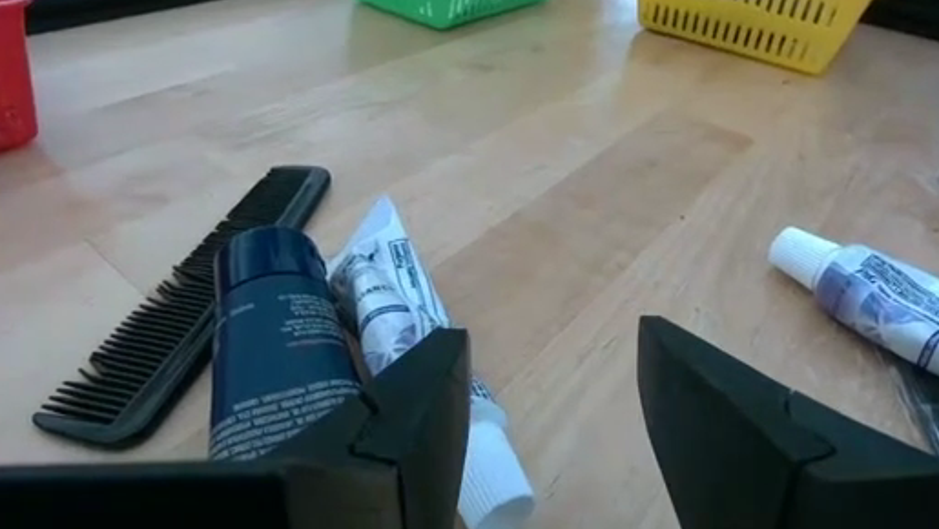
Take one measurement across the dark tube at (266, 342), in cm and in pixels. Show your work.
Physical size ≈ 3.0 cm
Opposite edges: (214, 342), (347, 342)
Size in pixels = 347 - 214 = 133 px
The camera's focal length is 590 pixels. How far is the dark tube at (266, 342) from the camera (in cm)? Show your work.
Distance from the camera = focal length * physical size / size in pixels = 590 * 3.0 / 133 = 13.3 cm
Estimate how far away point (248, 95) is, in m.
0.291
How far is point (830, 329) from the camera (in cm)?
18.9
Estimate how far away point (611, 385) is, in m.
0.164
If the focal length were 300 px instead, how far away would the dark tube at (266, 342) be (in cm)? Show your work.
Distance from the camera = focal length * physical size / size in pixels = 300 * 3.0 / 133 = 6.8 cm
